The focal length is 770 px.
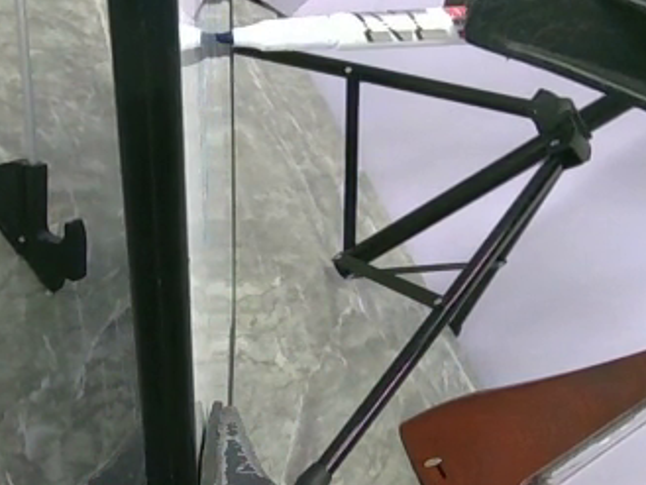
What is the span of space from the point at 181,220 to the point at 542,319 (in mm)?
807

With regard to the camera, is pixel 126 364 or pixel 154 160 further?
pixel 126 364

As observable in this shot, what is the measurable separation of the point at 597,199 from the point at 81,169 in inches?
21.38

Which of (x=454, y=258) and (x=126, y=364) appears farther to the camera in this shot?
(x=454, y=258)

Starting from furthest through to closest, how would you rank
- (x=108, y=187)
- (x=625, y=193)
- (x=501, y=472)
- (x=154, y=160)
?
(x=625, y=193) → (x=501, y=472) → (x=108, y=187) → (x=154, y=160)

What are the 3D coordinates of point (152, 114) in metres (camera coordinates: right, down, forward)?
(-0.016, -0.012, 0.071)

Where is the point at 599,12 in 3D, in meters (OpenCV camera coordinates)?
(0.075, -0.062, 0.228)

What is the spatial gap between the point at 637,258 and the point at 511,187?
0.142 m

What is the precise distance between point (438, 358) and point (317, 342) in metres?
0.220

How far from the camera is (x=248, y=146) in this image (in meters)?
0.686

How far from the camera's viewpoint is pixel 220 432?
123 millimetres

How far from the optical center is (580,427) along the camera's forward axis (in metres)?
0.559

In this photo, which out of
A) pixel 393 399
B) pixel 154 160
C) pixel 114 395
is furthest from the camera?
pixel 393 399

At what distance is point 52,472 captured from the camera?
332mm

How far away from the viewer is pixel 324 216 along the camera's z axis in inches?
28.76

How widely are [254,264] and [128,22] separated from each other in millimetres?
515

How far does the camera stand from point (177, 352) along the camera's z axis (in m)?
0.078

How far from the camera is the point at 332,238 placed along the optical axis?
0.722m

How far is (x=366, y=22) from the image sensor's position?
22.4 centimetres

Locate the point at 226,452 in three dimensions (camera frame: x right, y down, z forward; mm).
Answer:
(-14, 32, 112)

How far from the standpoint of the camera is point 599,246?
0.815m

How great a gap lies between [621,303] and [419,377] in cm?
23.9

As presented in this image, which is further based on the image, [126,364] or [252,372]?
[252,372]
